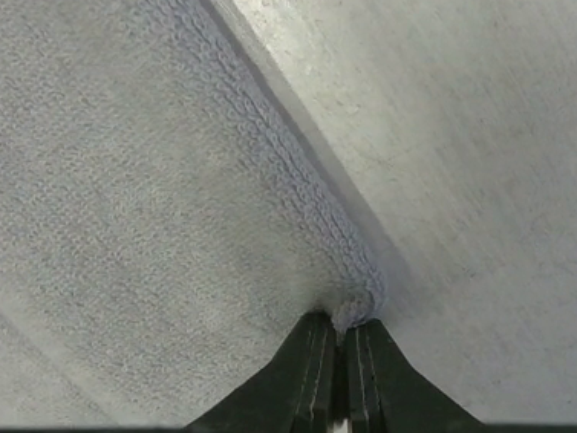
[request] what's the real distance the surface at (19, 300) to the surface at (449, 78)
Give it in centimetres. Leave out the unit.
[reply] 12.5
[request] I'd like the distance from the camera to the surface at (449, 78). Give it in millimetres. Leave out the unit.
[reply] 119
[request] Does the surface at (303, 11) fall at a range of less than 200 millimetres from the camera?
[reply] yep
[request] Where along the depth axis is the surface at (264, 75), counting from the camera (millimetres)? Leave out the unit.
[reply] 128
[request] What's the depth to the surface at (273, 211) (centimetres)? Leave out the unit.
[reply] 14.2
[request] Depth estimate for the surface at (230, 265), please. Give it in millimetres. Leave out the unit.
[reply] 151
